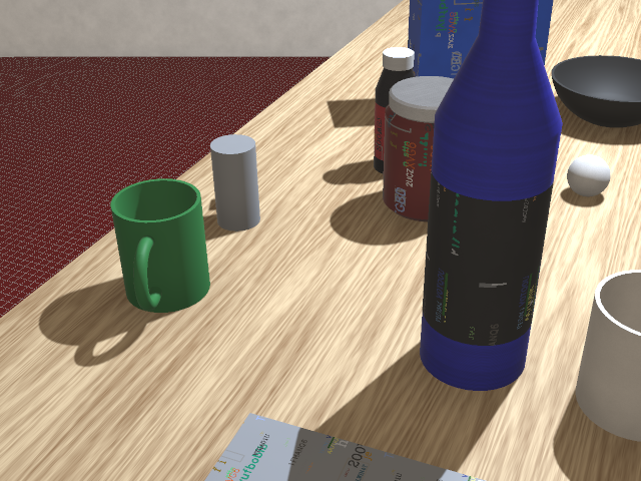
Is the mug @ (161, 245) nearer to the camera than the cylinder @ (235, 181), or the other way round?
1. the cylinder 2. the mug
2.
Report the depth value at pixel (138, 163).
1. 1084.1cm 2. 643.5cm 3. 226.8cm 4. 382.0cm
3.
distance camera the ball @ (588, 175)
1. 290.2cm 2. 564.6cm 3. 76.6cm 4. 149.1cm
3.
